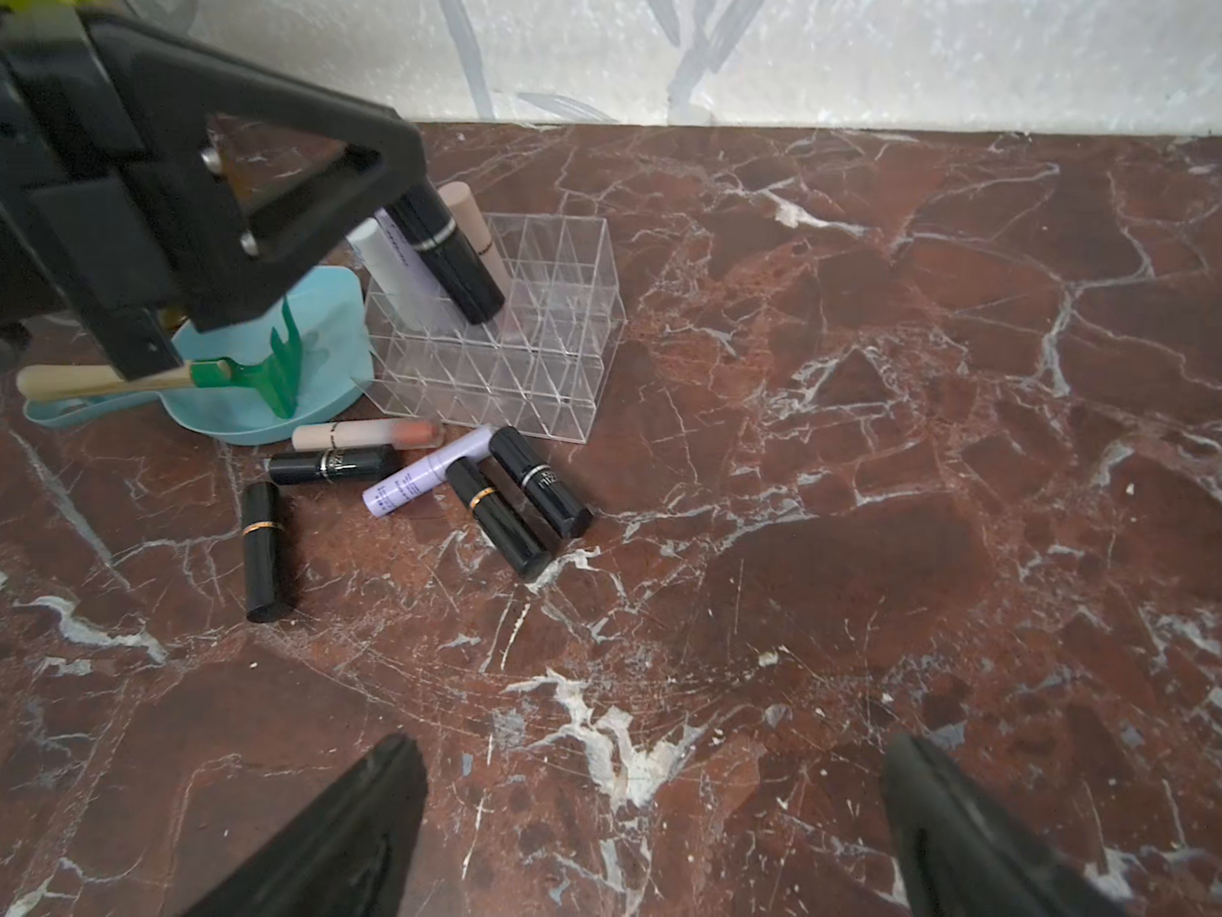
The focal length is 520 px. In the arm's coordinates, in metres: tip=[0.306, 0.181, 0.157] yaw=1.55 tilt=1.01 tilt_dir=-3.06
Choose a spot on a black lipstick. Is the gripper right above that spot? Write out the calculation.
Black lipstick: pixel (450, 256)
Going straight down, the gripper lands at: (707, 780)
Gap right in the picture ≈ -0.085 m
Gap up in the picture ≈ 0.166 m
Picture right, in the arm's axes = (cos(yaw), sin(yaw)) = (cos(1.55), sin(1.55)) = (0.021, 1.000)
Picture up, in the arm's axes = (-sin(yaw), cos(yaw)) = (-1.000, 0.021)
Move = gap right * picture right + gap up * picture up = -0.085 * (0.021, 1.000) + 0.166 * (-1.000, 0.021) = (-0.168, -0.082) m
Goal = tip + move = (0.306, 0.181) + (-0.168, -0.082) = (0.138, 0.099) m
Distance to move = sqrt((-0.168)^2 + (-0.082)^2) = 0.187 m
Lined up (within 0.02 m)? 0.187 >= 0.02, so no
